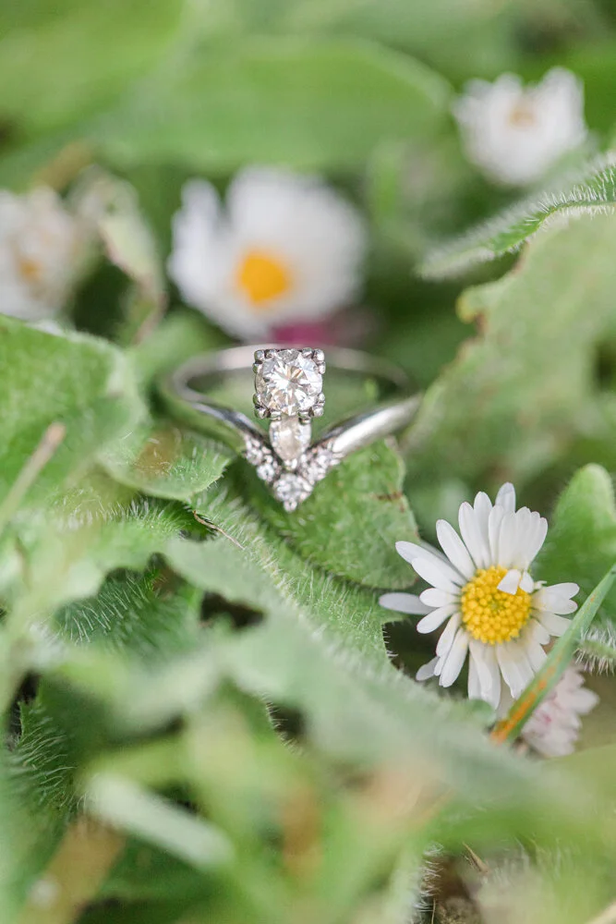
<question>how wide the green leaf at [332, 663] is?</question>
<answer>14 mm</answer>
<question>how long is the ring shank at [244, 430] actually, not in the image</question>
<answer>23 mm</answer>
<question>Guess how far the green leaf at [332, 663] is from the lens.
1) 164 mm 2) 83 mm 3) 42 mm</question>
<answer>2</answer>
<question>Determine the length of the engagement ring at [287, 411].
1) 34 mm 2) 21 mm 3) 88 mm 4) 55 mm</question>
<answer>2</answer>
